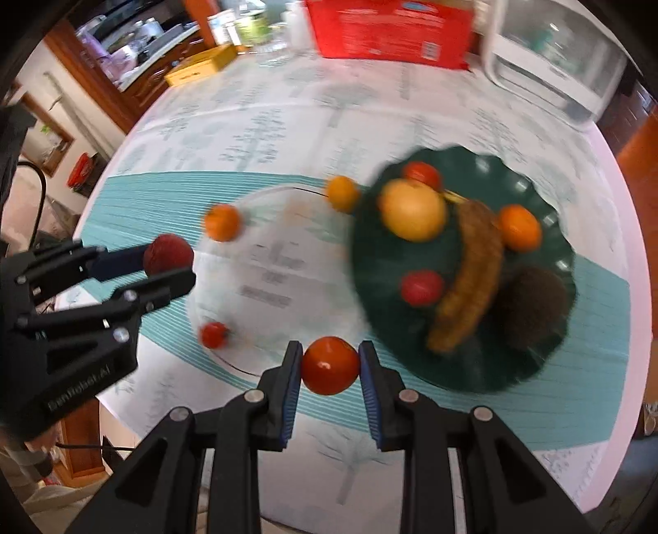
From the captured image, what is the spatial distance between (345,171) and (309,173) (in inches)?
1.60

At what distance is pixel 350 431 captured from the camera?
19.0 cm

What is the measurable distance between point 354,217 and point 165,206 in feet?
0.884

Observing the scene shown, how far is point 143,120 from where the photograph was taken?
0.401 metres

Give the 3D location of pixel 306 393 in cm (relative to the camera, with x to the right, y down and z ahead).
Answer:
(-2.0, 9.7, 20.4)

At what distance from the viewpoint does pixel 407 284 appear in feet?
0.619

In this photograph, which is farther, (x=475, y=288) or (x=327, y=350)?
(x=475, y=288)

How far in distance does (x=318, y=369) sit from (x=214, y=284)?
0.181 meters

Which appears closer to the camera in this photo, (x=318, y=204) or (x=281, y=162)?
(x=318, y=204)

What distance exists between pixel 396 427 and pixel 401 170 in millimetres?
224

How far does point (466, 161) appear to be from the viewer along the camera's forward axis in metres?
0.218

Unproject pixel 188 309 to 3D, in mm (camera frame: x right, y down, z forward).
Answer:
(-152, 29, 240)

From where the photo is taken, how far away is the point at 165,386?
0.221 meters

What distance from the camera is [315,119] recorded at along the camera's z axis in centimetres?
28.9

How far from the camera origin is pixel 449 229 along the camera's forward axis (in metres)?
0.215

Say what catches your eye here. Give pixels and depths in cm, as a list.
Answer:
- tomato [330, 364]: 10.8 cm

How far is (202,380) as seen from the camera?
218 millimetres

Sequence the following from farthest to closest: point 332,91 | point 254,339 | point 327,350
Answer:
point 332,91 → point 254,339 → point 327,350
